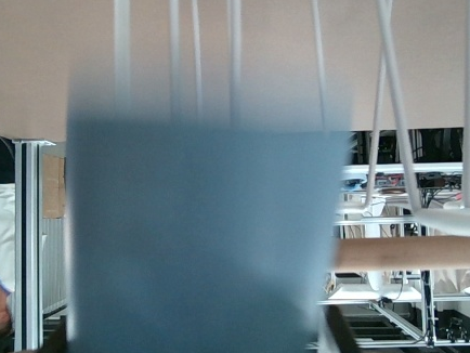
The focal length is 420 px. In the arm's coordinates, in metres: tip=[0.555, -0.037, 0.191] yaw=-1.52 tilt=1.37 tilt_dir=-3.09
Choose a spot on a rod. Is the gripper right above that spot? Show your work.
Rod: pixel (458, 250)
Where the gripper would land: above the image
Offset right in the image ≈ 0.099 m
Offset up in the image ≈ 0.005 m (as if seen from straight overhead; perspective puts the point's pixel below the landing spot)
Image right, in the arm's axes = (cos(yaw), sin(yaw)) = (cos(-1.52), sin(-1.52)) = (0.051, -0.999)
Image up, in the arm's axes = (-sin(yaw), cos(yaw)) = (0.999, 0.051)
Move = offset right · image right + offset up · image up = 0.099 · (0.051, -0.999) + 0.005 · (0.999, 0.051) = (0.010, -0.099) m
Target = tip + move = (0.555, -0.037) + (0.010, -0.099) = (0.565, -0.136) m
Distance to move = √(0.010² + (-0.099)²) = 0.100 m
Lined up (within 0.02 m)? 0.100 ≥ 0.02, so no
